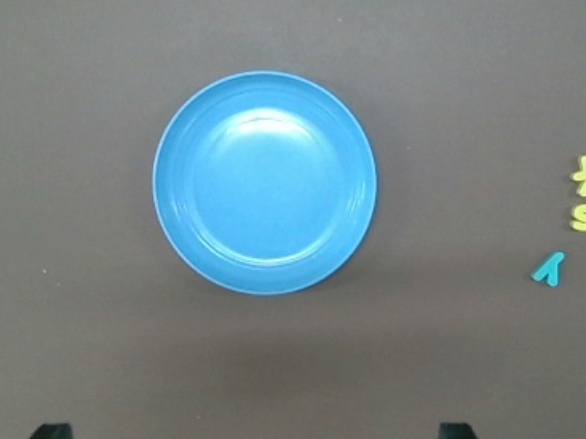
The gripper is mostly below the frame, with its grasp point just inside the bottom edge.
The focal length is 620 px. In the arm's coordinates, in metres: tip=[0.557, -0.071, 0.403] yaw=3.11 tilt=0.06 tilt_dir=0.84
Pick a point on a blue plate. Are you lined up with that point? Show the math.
Blue plate: at (265, 173)
Spot straight below the gripper: (302, 213)
Offset right in the image ≈ -0.032 m
Offset up in the image ≈ 0.037 m
Image right, in the arm's axes = (cos(yaw), sin(yaw)) = (cos(3.11), sin(3.11)) = (-1.000, 0.032)
Image up, in the arm's axes = (-sin(yaw), cos(yaw)) = (-0.032, -1.000)
Move = offset right * image right + offset up * image up = -0.032 * (-1.000, 0.032) + 0.037 * (-0.032, -1.000) = (0.031, -0.038) m
Goal = tip + move = (0.557, -0.071) + (0.031, -0.038) = (0.588, -0.109) m
Distance to move = sqrt(0.031^2 + (-0.038)^2) = 0.049 m
Lined up (within 0.02 m)? 0.049 >= 0.02, so no
